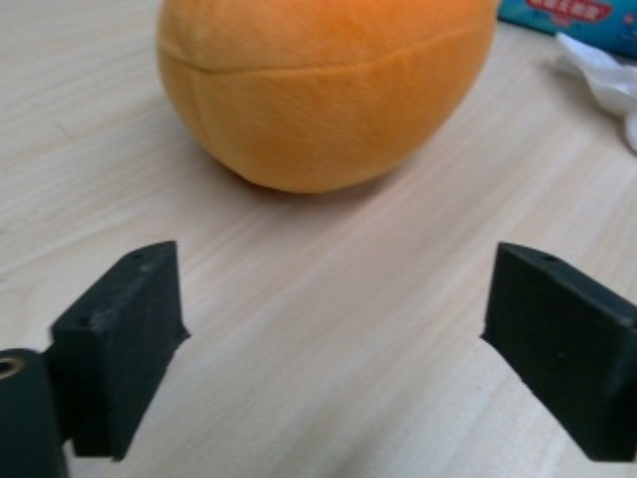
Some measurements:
the point at (76, 239) distance from lens - 17.4cm
est. distance the point at (542, 271) to the plush toy at pixel (323, 84) - 8.4cm
which farther the plush toy at pixel (323, 84) or the point at (56, 176) - the point at (56, 176)
